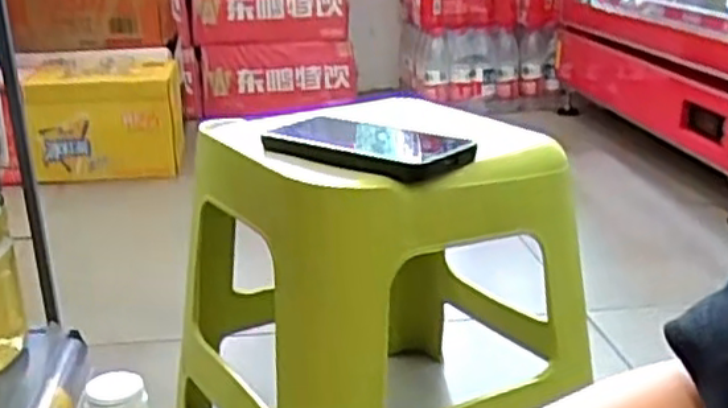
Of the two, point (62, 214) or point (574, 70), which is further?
point (574, 70)

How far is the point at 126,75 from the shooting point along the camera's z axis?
153.8cm

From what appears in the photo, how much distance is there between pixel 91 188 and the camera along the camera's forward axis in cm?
156.2

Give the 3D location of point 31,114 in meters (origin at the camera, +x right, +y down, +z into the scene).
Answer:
(-0.582, -0.157, 1.481)

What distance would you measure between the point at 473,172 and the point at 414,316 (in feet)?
1.146

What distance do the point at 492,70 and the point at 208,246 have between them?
4.704ft

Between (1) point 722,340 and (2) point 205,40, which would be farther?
(2) point 205,40

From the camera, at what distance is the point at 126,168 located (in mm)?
1558

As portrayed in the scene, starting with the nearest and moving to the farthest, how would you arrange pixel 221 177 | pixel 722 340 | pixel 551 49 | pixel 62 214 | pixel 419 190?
1. pixel 722 340
2. pixel 419 190
3. pixel 221 177
4. pixel 62 214
5. pixel 551 49

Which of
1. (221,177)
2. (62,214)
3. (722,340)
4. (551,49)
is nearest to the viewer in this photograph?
(722,340)

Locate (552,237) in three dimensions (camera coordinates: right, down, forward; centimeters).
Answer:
(14.7, 2.6, 67.5)

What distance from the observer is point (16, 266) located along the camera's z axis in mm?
692

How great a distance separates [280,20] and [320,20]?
0.335 feet

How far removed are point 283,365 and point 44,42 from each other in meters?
1.337

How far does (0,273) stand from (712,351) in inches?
21.94

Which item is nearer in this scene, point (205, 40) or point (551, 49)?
point (205, 40)

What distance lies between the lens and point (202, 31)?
1.884 metres

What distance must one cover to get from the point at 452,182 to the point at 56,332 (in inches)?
14.42

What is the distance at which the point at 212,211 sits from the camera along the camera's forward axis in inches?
28.09

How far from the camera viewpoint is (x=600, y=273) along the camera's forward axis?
3.868ft

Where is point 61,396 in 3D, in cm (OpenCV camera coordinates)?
(-23.6, 15.0, 65.9)

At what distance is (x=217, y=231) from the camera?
2.424ft

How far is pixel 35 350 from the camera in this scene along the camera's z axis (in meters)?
0.704
